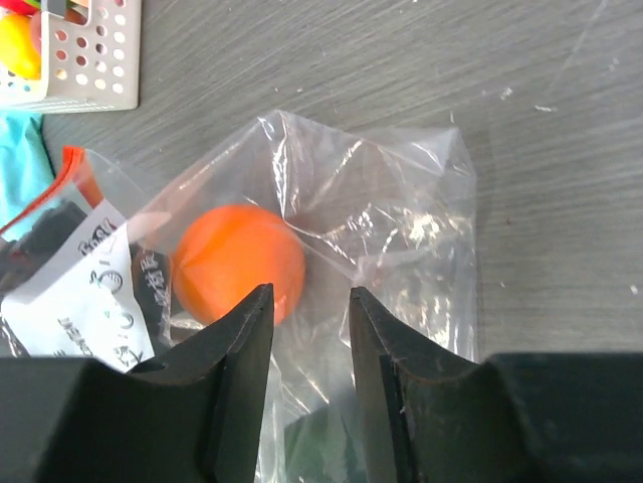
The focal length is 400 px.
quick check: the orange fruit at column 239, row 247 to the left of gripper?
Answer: Yep
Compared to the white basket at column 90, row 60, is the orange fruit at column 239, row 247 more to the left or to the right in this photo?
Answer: Right
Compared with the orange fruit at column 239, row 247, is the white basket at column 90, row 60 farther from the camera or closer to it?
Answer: Farther
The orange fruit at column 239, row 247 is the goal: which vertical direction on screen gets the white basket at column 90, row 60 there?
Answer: Down
